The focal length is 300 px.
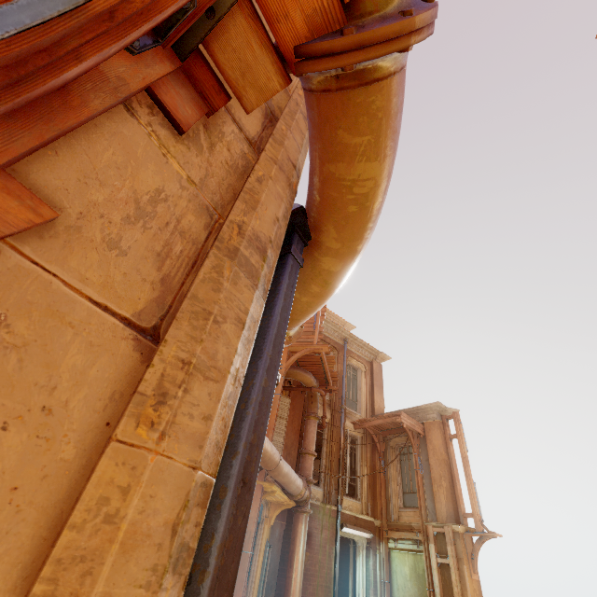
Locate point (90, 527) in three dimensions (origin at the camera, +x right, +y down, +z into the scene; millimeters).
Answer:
(-422, 466, 607)

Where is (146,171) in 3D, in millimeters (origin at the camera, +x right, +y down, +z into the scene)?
(-550, -462, 1083)

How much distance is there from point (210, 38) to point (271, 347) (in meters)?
1.35

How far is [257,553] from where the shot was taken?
9.04 m

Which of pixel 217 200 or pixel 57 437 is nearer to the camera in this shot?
pixel 57 437

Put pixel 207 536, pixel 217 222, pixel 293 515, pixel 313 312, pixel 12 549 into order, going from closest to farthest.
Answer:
pixel 12 549 < pixel 207 536 < pixel 217 222 < pixel 313 312 < pixel 293 515

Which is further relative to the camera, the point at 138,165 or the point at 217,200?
the point at 217,200

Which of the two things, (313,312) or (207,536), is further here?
(313,312)

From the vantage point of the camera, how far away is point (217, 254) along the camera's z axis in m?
1.16

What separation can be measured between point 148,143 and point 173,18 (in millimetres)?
497

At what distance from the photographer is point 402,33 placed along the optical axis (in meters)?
1.15

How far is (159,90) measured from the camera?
3.94ft

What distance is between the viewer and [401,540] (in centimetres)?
1194

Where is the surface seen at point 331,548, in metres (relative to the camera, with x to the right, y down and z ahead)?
(1.22, 9.16, 10.95)

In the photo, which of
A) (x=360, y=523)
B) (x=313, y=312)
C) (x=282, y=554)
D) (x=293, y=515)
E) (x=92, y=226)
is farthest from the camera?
(x=360, y=523)

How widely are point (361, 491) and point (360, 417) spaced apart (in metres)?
3.29

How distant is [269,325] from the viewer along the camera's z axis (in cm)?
146

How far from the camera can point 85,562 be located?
582 mm

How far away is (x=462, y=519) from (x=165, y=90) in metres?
14.9

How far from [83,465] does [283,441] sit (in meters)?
11.6

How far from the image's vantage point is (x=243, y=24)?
1.21m

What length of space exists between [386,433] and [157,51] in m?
16.4

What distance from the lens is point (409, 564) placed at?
11398mm
